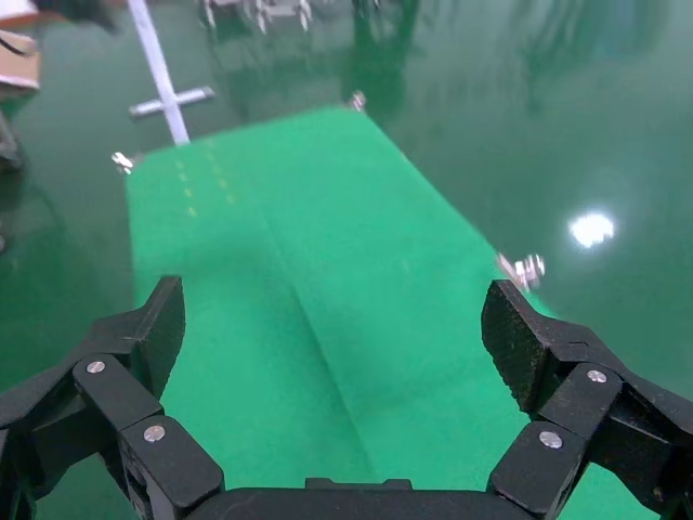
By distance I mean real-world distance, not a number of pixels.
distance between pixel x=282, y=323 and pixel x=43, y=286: 132.3 centimetres
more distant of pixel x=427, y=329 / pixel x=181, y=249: pixel x=181, y=249
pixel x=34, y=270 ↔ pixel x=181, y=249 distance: 115.5 centimetres
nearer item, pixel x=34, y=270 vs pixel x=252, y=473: pixel x=252, y=473
